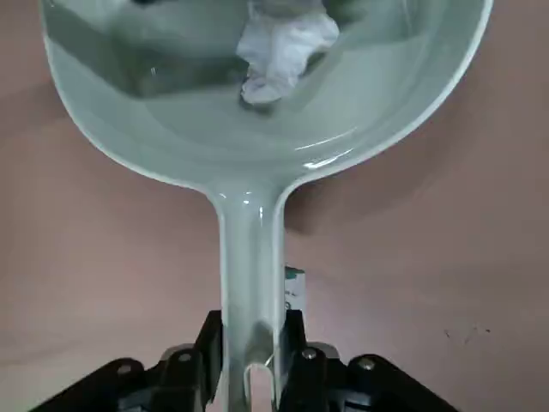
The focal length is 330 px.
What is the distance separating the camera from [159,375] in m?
0.10

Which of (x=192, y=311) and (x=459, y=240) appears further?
(x=192, y=311)

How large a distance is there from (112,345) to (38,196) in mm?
143

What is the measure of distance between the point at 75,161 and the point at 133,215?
0.06 meters

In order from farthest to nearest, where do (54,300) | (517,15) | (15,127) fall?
(54,300) > (15,127) > (517,15)

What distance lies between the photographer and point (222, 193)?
0.486 ft

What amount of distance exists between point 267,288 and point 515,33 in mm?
197

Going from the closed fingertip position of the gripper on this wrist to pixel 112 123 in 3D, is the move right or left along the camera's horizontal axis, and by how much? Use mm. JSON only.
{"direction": "left", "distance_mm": 77}

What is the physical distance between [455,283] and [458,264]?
0.59 inches

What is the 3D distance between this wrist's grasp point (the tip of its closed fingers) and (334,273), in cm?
10.4

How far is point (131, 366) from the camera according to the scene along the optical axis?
0.10m

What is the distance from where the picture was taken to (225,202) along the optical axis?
0.15 metres

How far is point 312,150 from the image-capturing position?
0.651ft

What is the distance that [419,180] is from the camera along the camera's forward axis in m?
0.22

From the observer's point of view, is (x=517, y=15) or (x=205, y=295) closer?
(x=517, y=15)

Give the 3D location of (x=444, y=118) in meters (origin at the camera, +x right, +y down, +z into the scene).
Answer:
(0.105, -0.055, 0.204)

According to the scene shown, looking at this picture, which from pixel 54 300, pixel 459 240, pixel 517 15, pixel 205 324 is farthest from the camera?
pixel 54 300

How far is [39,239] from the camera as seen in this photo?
0.27 metres

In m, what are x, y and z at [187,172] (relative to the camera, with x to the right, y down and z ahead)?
(-0.043, -0.017, 0.163)

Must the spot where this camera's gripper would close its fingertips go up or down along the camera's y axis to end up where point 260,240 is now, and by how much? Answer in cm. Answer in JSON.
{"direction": "up", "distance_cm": 4.0}

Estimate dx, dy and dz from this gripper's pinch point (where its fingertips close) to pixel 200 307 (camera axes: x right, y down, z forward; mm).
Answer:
(-53, 28, 116)

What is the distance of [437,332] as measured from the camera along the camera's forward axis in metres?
0.25

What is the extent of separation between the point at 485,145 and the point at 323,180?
0.336ft

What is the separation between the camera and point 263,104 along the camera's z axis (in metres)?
0.21

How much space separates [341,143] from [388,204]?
0.06 metres

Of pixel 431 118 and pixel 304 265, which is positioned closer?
pixel 431 118

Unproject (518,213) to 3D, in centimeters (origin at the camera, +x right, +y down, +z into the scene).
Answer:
(15.8, 0.4, 21.4)
